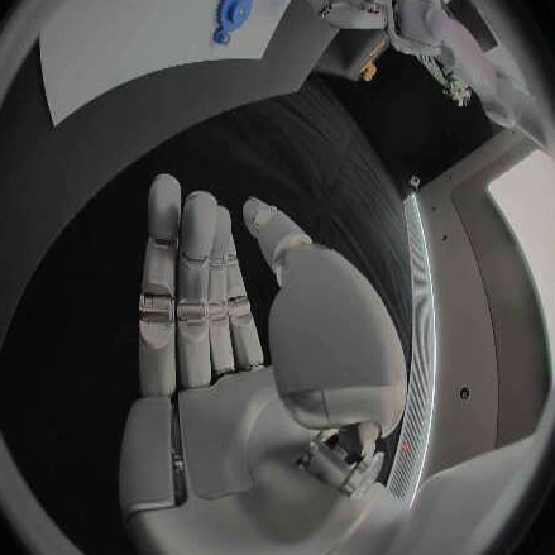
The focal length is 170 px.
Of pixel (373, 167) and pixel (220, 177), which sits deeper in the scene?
My answer is pixel (373, 167).
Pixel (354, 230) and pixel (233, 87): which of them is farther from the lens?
Pixel (354, 230) is farther.
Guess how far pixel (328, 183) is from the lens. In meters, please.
Approximately 1.064 m.
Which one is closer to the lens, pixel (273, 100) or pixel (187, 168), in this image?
Closer: pixel (187, 168)
